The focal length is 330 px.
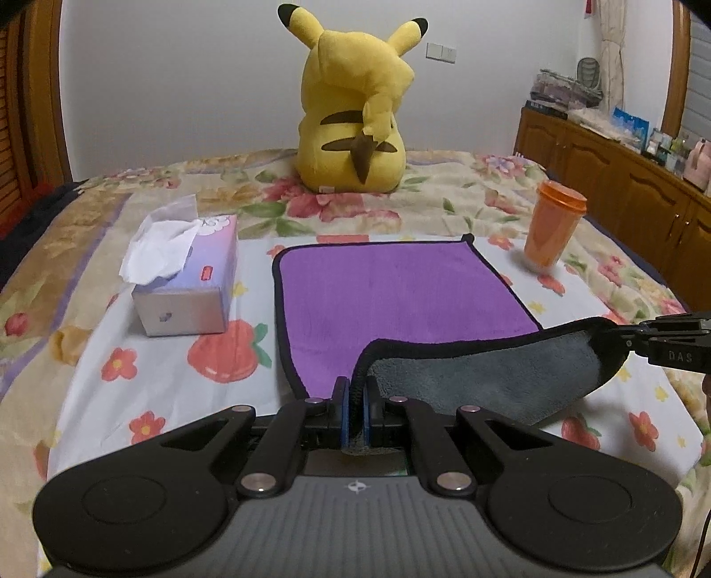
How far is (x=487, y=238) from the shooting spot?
0.53 meters

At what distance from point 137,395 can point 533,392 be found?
1.027 ft

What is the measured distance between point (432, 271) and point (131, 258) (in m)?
0.35

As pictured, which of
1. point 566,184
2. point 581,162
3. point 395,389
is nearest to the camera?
point 395,389

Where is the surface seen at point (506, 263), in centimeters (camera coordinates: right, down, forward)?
(22.4, -6.7, 46.6)

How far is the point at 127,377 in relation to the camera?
24.1 centimetres

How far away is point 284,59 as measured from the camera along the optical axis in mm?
1168

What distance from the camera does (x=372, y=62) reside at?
1.568ft

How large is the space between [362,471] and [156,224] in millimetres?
316

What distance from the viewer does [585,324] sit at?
234 mm

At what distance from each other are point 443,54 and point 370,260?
1571 mm

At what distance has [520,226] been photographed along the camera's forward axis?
0.62 meters

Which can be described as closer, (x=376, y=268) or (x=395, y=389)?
(x=395, y=389)

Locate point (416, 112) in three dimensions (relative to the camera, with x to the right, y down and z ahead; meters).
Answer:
(0.302, -1.022, 1.503)

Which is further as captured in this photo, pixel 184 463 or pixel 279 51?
pixel 279 51

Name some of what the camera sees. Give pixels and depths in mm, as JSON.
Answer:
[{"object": "purple towel", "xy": [400, 294], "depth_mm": 371}, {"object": "orange cup", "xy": [553, 231], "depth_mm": 407}, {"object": "tissue box", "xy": [187, 280], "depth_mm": 269}, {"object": "yellow plush toy", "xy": [356, 111], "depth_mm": 562}, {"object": "flowered bed", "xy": [178, 383], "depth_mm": 250}]

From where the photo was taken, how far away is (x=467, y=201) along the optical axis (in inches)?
27.16

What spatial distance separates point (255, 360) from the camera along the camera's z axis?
11.07 inches
